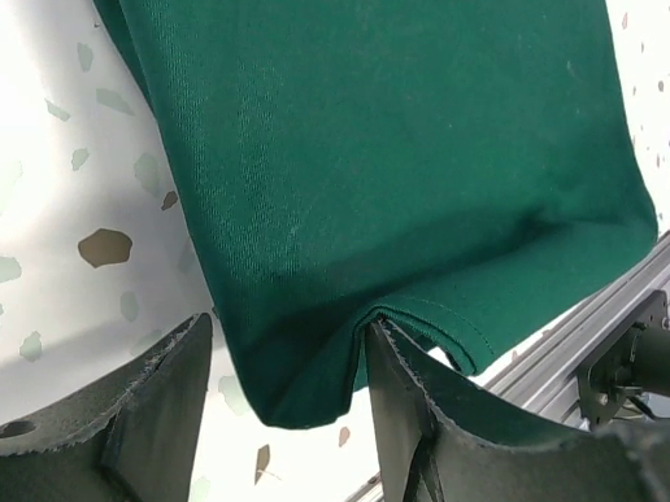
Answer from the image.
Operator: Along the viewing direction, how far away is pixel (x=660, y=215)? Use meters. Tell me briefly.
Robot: The distance from the camera to pixel (x=660, y=215) is 0.574 m.
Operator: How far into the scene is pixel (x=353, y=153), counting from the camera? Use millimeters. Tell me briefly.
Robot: The distance from the camera to pixel (x=353, y=153) is 198 mm.
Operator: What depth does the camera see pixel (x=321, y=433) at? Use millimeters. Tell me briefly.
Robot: The estimated depth of pixel (x=321, y=433) from the camera is 260 mm.
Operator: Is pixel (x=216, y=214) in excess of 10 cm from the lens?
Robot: Yes.
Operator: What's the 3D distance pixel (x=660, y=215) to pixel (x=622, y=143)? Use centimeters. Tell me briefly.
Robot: Straight-line distance, pixel (x=660, y=215) to pixel (x=622, y=143): 31.6 cm.
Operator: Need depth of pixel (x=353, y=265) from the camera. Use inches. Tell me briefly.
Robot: In this image, the depth of pixel (x=353, y=265) is roughly 7.7 in.
